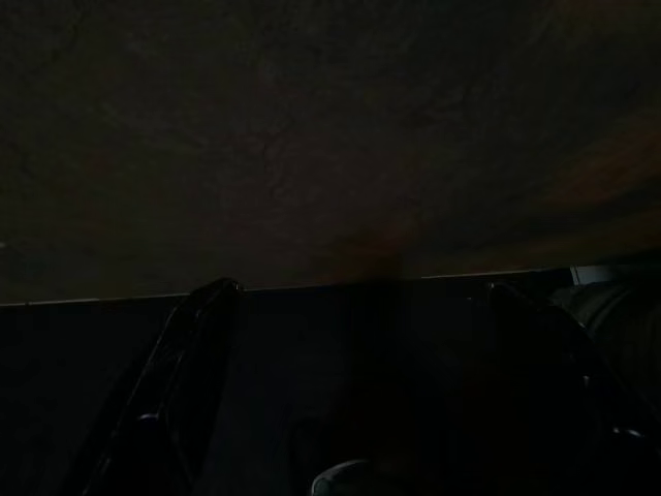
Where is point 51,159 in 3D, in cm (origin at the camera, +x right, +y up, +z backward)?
(-17.1, 5.2, -25.1)

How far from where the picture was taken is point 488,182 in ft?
1.16

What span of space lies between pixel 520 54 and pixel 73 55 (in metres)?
0.21

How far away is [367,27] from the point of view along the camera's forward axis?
0.18 m

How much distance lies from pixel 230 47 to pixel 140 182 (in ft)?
0.48

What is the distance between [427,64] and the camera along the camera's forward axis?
0.676 feet

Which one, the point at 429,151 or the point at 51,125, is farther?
the point at 429,151

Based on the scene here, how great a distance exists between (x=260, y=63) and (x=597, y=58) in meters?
0.17

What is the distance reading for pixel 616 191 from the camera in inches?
15.99

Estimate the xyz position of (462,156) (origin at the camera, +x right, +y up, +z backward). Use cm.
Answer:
(9.3, 6.5, -30.3)

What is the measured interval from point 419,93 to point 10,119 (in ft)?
0.70

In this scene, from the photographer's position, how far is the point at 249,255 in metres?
0.48

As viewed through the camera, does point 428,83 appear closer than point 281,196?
Yes

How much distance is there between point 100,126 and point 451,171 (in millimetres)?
239

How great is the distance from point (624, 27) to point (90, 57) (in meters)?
0.24

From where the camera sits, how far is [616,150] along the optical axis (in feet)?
1.05

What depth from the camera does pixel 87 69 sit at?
18.7 cm

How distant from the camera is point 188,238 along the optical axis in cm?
40.7

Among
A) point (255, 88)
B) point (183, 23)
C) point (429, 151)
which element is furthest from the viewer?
point (429, 151)

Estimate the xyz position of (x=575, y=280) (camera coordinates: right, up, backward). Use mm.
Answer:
(516, -74, -883)

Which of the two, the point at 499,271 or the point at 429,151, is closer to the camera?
the point at 429,151

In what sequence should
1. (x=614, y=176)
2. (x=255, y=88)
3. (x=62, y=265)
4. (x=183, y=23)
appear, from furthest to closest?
(x=62, y=265) > (x=614, y=176) > (x=255, y=88) > (x=183, y=23)

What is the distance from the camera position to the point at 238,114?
0.23m
